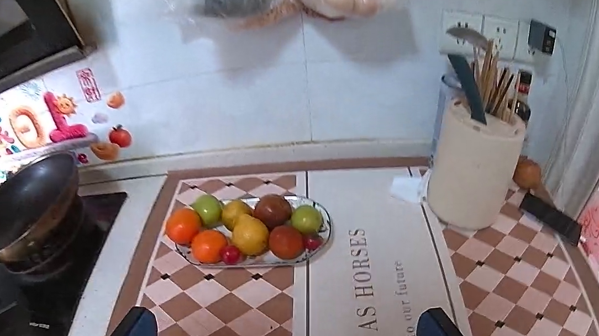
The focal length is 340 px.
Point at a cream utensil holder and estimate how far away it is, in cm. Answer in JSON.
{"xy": [476, 166], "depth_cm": 48.8}
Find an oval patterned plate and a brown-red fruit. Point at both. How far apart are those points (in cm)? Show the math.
Oval patterned plate: at (326, 234), depth ≈ 58.0 cm
Brown-red fruit: at (273, 211), depth ≈ 58.1 cm
Gap across the image ≈ 9.8 cm
Depth gap = 58.1 − 58.0 = 0.1 cm
Distance = √(gap across the image² + depth gap²) = √(9.8² + 0.1²) = 9.8 cm
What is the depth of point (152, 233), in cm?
65.8
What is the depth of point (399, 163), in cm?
73.6
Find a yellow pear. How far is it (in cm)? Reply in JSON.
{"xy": [250, 234], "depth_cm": 55.0}
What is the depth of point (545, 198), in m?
0.603
